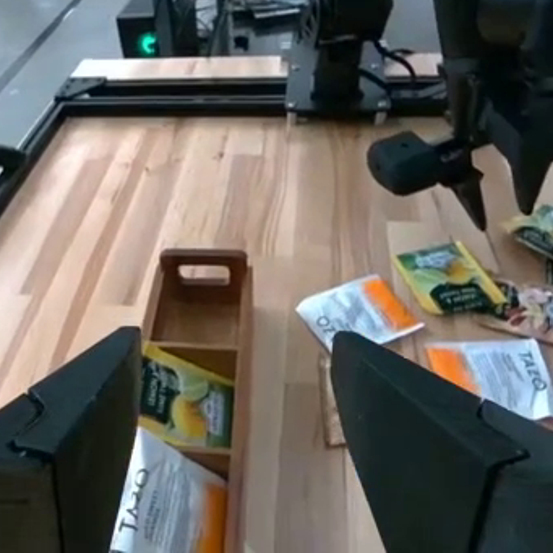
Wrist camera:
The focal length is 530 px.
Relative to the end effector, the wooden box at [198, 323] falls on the left.
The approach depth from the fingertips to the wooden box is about 298mm.
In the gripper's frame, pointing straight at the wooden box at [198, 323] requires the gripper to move down.
